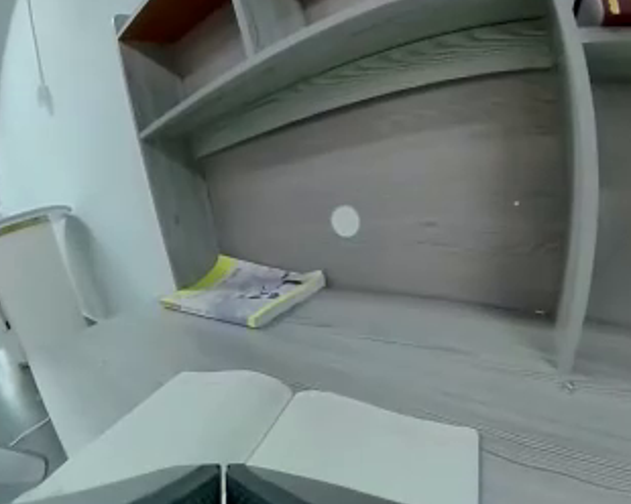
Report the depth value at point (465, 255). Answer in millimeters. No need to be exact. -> 420
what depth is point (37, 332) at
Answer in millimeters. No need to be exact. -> 874
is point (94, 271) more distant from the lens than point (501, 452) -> Yes
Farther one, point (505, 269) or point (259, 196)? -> point (259, 196)
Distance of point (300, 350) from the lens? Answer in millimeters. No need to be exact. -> 343
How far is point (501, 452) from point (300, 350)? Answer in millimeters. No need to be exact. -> 222
